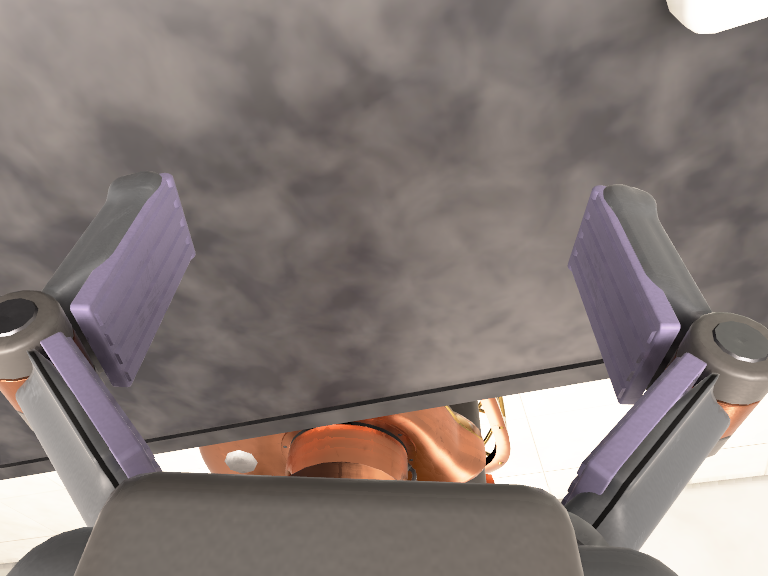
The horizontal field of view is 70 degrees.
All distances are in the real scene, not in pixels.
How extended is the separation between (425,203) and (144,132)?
17.9 cm

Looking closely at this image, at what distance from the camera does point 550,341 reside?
454mm

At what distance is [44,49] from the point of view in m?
0.30

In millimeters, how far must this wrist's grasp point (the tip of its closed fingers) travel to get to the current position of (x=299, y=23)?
198

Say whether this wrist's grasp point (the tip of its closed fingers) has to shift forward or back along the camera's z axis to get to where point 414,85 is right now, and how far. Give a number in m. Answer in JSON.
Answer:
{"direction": "forward", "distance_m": 0.172}

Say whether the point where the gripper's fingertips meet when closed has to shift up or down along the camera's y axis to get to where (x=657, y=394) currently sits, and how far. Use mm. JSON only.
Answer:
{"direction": "down", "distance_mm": 33}

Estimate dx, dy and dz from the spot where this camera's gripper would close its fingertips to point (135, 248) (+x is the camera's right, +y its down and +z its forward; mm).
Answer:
(-49, 9, -25)

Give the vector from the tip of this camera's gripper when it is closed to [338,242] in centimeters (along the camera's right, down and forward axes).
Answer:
(-3.1, -1.5, 25.3)

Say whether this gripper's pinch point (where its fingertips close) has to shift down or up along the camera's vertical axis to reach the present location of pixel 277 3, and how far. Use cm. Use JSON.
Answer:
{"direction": "up", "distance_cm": 12.8}

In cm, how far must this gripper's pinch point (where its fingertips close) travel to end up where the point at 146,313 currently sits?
5.8

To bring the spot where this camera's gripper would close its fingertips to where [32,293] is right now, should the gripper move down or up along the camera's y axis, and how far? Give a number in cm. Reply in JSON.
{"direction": "down", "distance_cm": 1.8}

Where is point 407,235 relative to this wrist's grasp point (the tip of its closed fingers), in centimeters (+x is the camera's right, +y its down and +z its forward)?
(1.7, -1.9, 24.6)

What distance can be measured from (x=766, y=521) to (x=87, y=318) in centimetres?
286.5

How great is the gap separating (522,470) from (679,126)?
7.638 ft

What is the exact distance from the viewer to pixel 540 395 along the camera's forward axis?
2.03 metres

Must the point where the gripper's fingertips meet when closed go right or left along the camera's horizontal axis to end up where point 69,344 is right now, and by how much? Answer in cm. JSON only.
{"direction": "left", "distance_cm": 5.1}

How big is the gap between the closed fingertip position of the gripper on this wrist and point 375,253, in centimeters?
25.9

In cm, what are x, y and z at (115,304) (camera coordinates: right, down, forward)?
(-5.1, 0.3, 10.5)

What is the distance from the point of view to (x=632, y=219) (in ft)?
0.38

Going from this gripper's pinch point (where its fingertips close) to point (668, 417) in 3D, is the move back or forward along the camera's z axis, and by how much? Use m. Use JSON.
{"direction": "back", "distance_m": 0.054}
